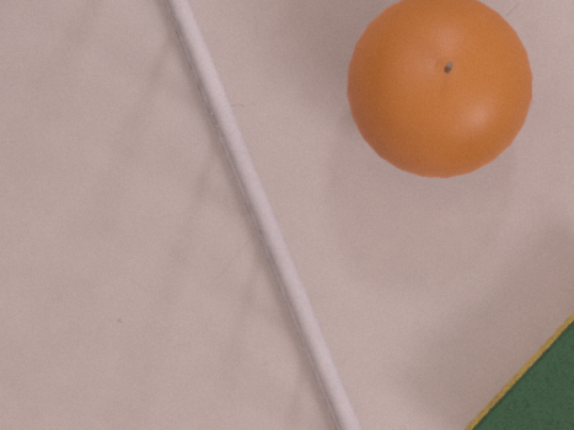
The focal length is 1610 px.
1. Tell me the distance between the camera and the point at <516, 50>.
From where the picture was taken, the point at <516, 50> is about 58.8 cm away.
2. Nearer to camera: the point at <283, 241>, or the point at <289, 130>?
When the point at <283, 241> and the point at <289, 130> are compared by distance to the camera, the closer is the point at <283, 241>.
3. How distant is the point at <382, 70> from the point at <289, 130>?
The distance of the point at <289, 130> from the point at <382, 70> is about 6.9 cm.
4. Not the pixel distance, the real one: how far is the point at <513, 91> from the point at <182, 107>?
From the point at <513, 91> to the point at <182, 107> it is 13.6 cm.
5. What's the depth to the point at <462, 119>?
From the viewpoint of this photo, the point at <462, 119> is 57.8 cm away.
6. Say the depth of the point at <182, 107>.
Along the camera's viewing axis, the point at <182, 107> is 64.1 cm out.
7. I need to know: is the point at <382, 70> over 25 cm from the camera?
Yes.
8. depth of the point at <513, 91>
The camera sees the point at <513, 91> at a depth of 58.4 cm.
